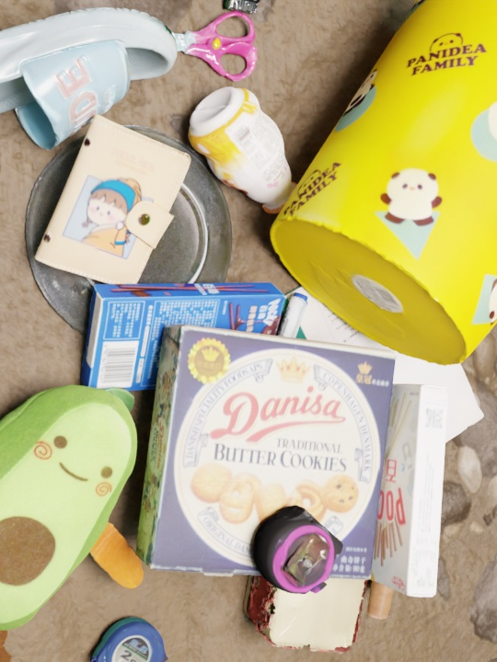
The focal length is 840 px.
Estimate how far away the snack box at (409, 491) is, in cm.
66.3
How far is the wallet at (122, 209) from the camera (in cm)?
62.8
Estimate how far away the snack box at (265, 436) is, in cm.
64.9
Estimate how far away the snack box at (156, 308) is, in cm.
67.7
